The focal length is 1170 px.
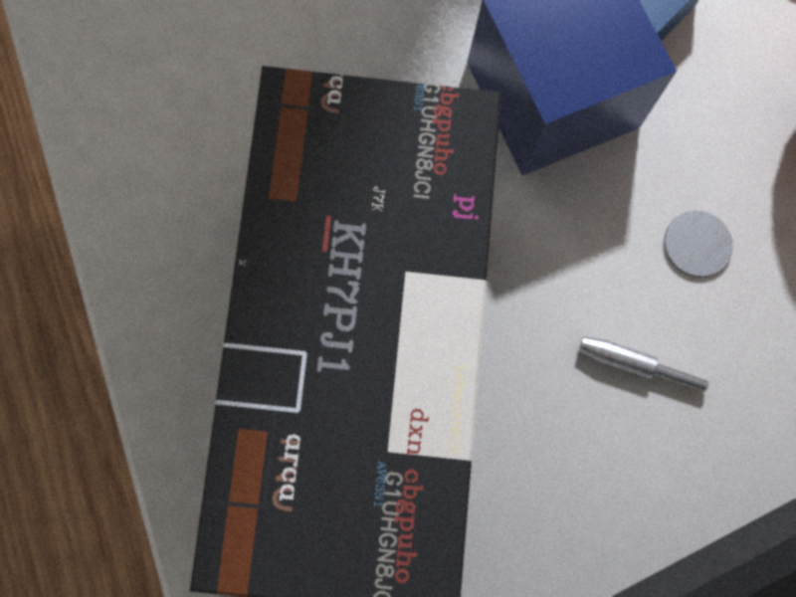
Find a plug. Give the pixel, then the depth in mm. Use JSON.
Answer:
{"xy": [637, 362], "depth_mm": 368}

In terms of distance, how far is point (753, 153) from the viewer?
39.6cm

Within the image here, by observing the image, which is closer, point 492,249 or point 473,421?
point 473,421

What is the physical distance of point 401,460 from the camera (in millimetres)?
287

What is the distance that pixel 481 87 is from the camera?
0.394m

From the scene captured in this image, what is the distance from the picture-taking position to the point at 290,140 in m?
0.306

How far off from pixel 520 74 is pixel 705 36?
0.093 m

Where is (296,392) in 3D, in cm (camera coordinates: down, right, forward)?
(2.3, -2.5, 28.9)

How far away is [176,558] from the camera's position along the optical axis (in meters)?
0.353

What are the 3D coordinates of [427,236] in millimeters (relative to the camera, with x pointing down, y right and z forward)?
(-16, 8, 301)

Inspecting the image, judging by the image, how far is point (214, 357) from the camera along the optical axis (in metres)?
0.369

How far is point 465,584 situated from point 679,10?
19.7 centimetres

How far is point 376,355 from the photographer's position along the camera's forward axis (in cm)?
29.3

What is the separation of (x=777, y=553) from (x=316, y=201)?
145 mm

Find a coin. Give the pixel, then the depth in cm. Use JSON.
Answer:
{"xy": [697, 244], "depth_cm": 38.5}

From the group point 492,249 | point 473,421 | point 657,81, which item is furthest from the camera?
point 492,249

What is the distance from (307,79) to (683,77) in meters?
0.153

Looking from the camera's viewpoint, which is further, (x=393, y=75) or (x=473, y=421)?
(x=393, y=75)

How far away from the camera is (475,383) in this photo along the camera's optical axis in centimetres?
29.2
